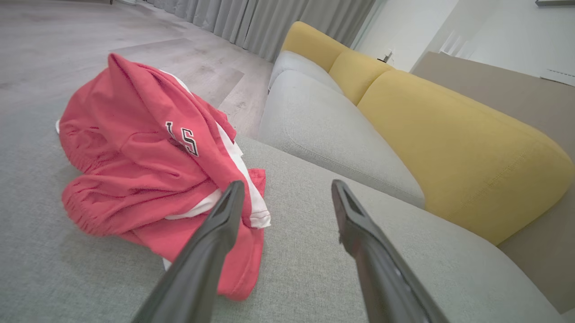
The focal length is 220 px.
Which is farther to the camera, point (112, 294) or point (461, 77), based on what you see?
point (461, 77)

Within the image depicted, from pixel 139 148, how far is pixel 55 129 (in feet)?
0.592

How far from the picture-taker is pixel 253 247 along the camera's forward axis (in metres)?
0.204

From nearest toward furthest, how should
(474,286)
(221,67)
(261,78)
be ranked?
(474,286)
(221,67)
(261,78)

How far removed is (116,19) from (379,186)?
2430mm

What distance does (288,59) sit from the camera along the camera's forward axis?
185.5 centimetres

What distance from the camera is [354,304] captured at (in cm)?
22.2

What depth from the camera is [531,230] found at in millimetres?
706

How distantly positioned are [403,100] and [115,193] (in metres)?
1.272

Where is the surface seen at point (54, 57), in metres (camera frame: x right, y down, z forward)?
(-1.108, -0.541, 0.964)

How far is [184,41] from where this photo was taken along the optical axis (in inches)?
84.61

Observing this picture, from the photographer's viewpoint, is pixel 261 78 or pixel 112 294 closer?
pixel 112 294

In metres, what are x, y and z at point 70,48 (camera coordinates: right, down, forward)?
(-1.160, -0.660, 1.096)

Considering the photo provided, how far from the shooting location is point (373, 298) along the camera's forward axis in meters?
0.067

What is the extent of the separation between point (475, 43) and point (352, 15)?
2.051 metres

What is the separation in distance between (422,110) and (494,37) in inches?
43.00

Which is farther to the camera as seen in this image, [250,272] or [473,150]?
[473,150]

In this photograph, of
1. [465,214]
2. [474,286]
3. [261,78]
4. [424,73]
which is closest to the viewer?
[474,286]

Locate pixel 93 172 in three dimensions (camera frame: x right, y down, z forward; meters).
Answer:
(-0.144, 0.001, 0.157)

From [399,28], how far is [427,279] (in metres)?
2.513

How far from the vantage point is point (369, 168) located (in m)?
0.662

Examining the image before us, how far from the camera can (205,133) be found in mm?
184

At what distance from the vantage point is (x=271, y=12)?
3005 millimetres
